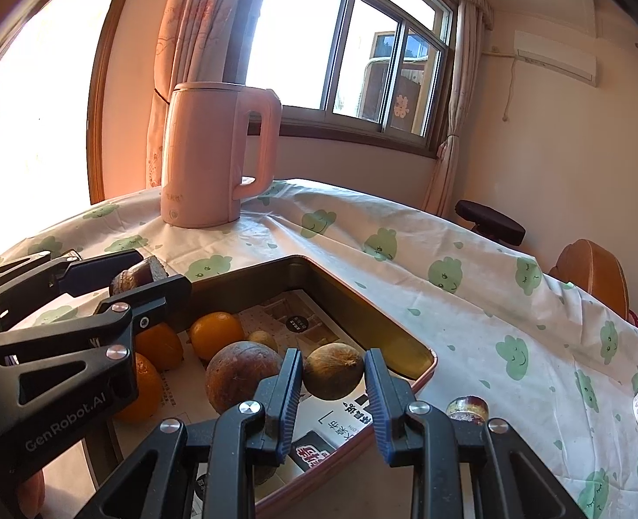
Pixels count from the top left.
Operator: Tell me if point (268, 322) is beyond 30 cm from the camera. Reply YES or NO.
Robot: NO
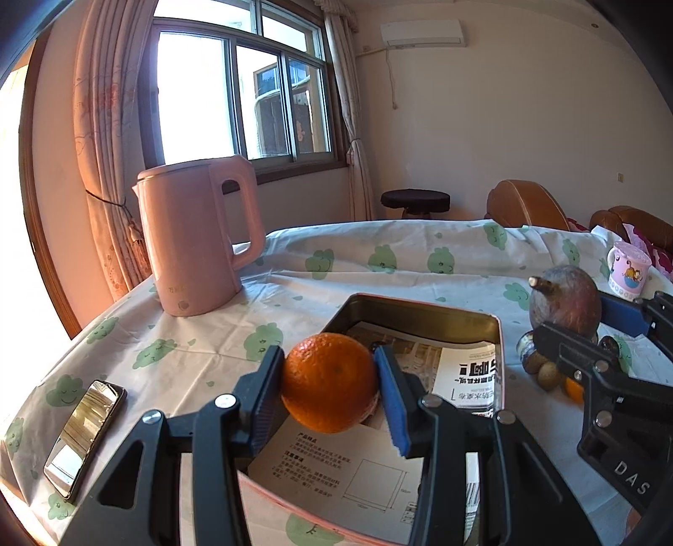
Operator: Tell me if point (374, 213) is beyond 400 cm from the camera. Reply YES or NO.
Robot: NO
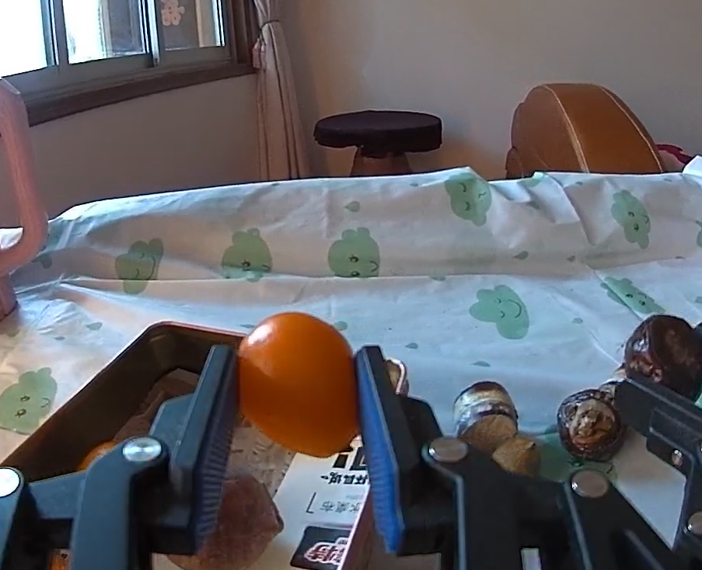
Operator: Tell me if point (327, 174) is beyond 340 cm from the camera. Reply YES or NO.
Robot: NO
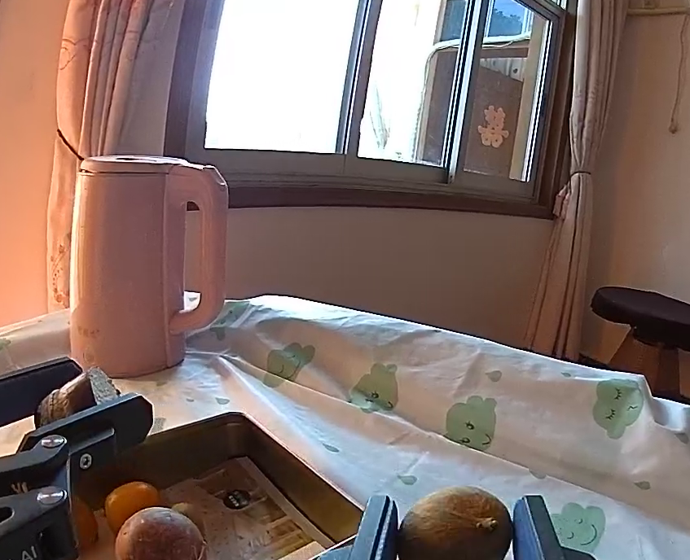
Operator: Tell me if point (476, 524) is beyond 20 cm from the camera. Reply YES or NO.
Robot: NO
